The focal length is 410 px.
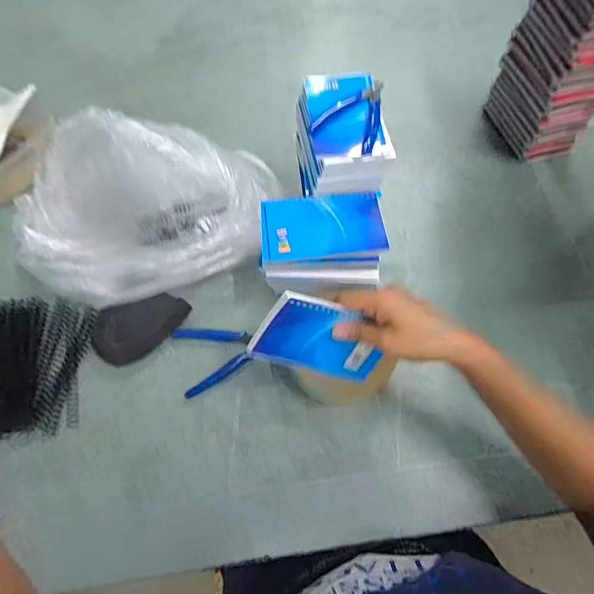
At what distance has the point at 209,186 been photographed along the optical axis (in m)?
0.55

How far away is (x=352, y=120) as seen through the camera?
17.97 inches

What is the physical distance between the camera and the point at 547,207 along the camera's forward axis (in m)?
0.63

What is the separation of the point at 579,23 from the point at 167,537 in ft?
2.49

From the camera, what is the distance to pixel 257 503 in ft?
1.47

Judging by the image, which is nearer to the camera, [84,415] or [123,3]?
[84,415]

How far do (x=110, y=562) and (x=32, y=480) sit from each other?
0.13 meters

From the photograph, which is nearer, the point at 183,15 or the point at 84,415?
the point at 84,415

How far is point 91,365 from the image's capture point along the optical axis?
1.657 feet

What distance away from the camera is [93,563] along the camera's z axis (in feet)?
1.41

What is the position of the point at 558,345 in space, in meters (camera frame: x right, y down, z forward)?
(0.333, 0.062, 0.520)

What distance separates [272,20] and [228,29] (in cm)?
9.2

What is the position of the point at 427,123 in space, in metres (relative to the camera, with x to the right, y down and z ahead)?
(0.227, -0.303, 0.713)

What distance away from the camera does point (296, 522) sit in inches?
17.50

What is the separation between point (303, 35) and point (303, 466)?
2.519 ft

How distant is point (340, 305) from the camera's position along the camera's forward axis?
0.37 meters

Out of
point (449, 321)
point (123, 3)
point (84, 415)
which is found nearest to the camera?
point (449, 321)

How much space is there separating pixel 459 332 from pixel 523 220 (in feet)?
1.20

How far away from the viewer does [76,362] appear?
1.667 ft

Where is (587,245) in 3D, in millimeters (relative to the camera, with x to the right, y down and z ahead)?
(425, -76, 599)

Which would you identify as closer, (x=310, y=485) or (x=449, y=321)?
(x=449, y=321)

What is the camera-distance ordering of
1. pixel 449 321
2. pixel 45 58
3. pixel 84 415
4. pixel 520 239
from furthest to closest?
pixel 45 58 → pixel 520 239 → pixel 84 415 → pixel 449 321

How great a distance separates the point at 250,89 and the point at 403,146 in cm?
30.0
